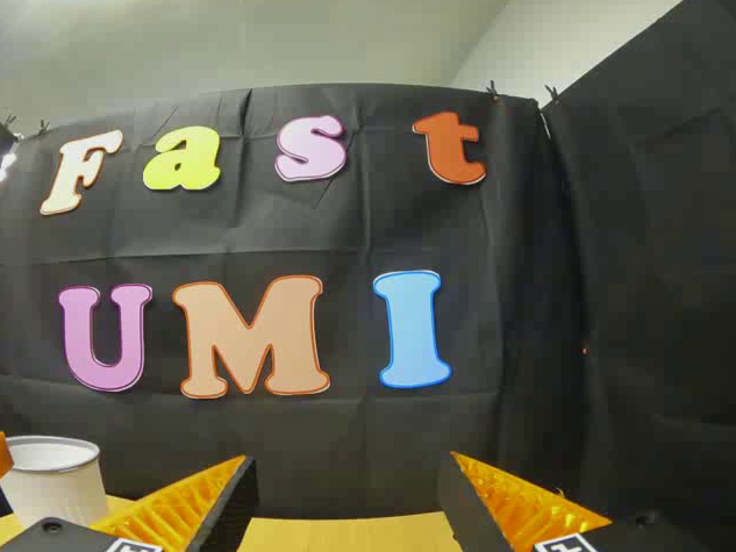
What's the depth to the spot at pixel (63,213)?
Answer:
86.3 cm
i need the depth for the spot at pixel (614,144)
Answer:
87.5 cm
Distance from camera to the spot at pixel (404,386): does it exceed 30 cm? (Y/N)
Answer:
Y
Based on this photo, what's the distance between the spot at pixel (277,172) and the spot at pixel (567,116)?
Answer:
95.6 cm
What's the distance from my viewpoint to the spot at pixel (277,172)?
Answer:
96.1 cm
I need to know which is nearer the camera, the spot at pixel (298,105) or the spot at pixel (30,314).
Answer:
The spot at pixel (30,314)
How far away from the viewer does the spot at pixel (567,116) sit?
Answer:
105.9 cm
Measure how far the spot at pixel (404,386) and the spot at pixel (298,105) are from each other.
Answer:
95.1 cm
